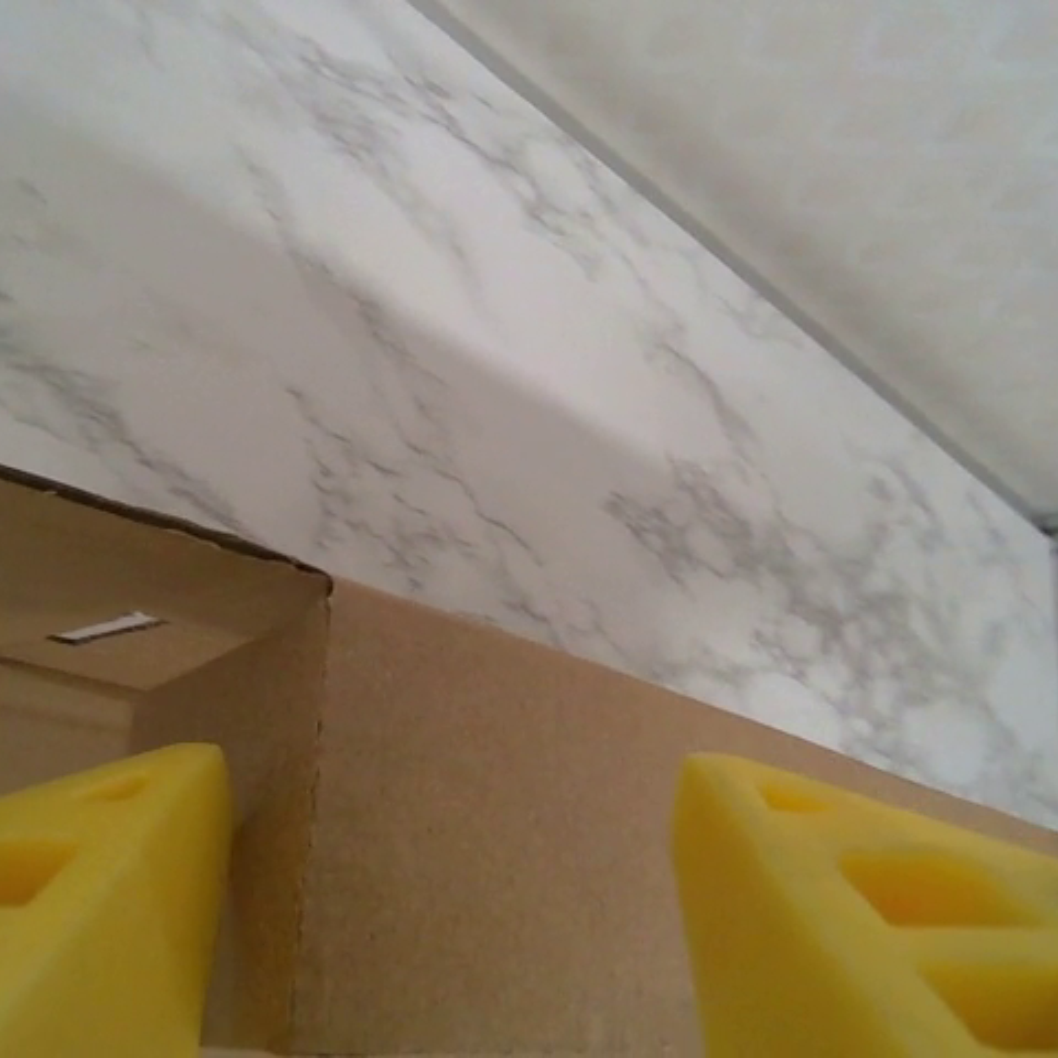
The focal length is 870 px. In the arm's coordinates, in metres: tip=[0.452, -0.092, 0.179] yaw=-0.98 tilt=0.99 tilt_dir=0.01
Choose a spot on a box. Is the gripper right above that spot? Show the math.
Box: at (452, 887)
Spot straight below the gripper: (414, 791)
Error right in the image ≈ 0.004 m
Error up in the image ≈ -0.011 m
Image right, in the arm's axes = (cos(yaw), sin(yaw)) = (cos(-0.98), sin(-0.98)) = (0.557, -0.830)
Image up, in the arm's axes = (-sin(yaw), cos(yaw)) = (0.830, 0.557)
Move = error right × image right + error up × image up = 0.004 × (0.557, -0.830) + (-0.011) × (0.830, 0.557) = (-0.007, -0.009) m
Goal = tip + move = (0.452, -0.092) + (-0.007, -0.009) = (0.445, -0.101) m
Length of the move = √((-0.007)² + (-0.009)²) = 0.011 m
Lined up (within 0.02 m)? 0.011 < 0.02, so yes
